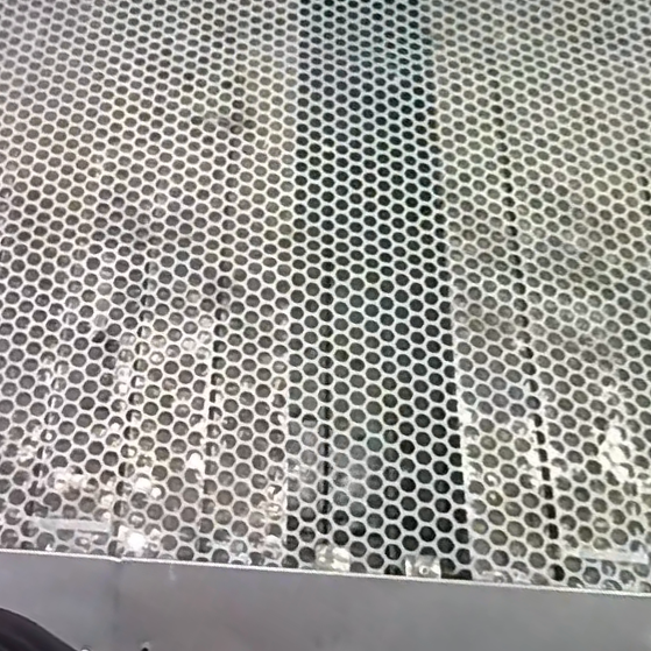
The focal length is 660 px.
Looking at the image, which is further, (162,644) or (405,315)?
(405,315)

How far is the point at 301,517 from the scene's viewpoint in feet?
1.619

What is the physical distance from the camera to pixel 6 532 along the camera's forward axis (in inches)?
17.04

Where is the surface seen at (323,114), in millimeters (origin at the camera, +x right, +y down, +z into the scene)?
(-11, -201, 681)

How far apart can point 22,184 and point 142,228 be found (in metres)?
0.123

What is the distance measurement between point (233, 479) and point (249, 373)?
92mm

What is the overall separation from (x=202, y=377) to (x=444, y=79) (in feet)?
1.318

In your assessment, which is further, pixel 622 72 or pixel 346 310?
pixel 622 72

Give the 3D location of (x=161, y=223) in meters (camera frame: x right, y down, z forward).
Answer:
(-0.154, -0.091, 0.594)

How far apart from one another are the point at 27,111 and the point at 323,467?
17.34 inches

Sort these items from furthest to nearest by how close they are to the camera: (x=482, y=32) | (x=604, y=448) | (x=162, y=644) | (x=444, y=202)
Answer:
(x=482, y=32) → (x=444, y=202) → (x=604, y=448) → (x=162, y=644)

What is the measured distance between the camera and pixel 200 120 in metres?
0.651

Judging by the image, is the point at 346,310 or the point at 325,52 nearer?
the point at 346,310

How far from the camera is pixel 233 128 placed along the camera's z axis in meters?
0.652

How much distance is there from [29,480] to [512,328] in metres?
0.420

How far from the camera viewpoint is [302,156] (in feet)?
2.146

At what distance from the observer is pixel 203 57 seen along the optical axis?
686 mm

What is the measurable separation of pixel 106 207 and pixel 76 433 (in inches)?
8.64

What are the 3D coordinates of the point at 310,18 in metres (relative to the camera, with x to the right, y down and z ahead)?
(-0.027, -0.316, 0.738)

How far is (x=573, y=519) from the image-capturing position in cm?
53.2

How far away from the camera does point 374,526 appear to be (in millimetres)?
507

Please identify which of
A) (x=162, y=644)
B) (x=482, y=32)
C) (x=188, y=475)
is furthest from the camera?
(x=482, y=32)

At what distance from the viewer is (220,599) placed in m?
0.417
